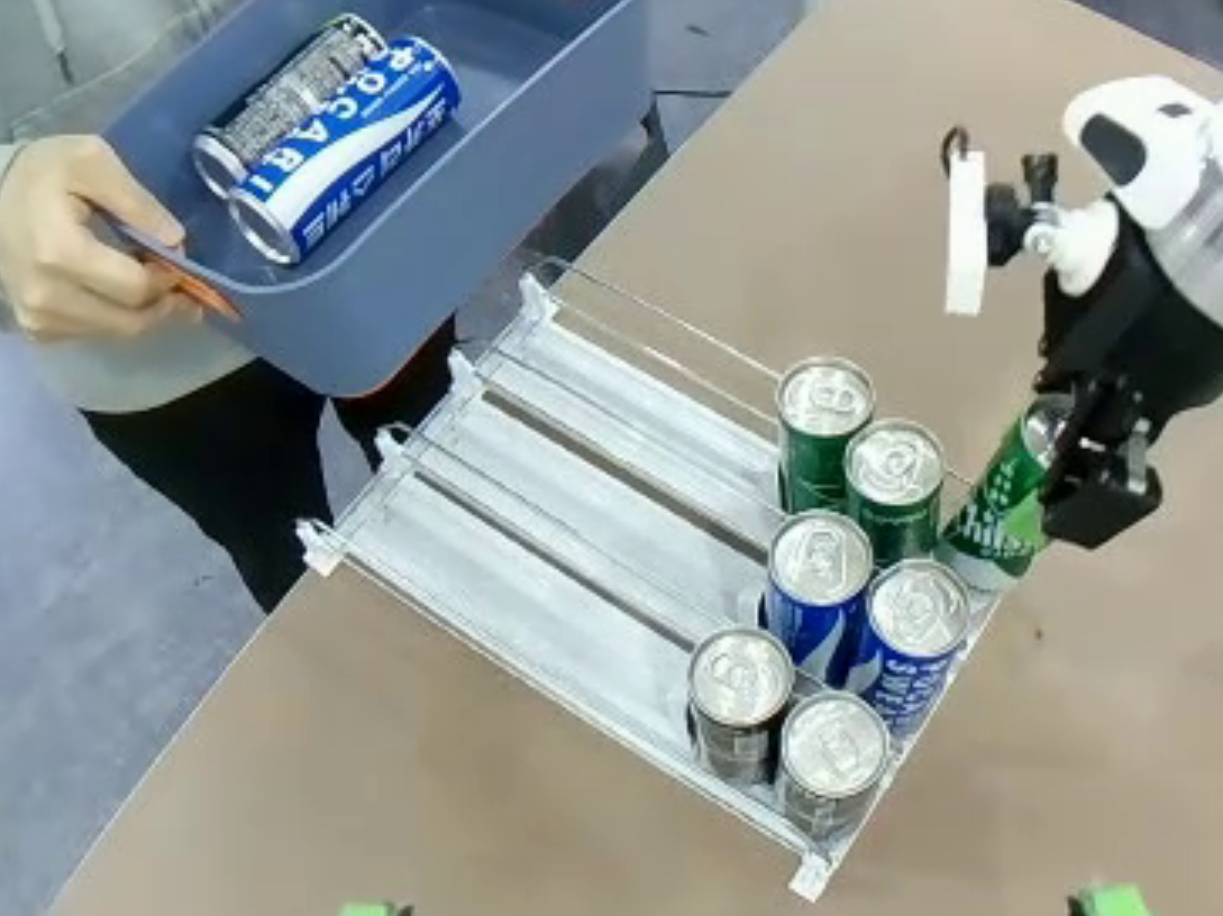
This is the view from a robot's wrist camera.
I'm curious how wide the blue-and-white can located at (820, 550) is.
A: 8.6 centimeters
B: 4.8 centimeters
B

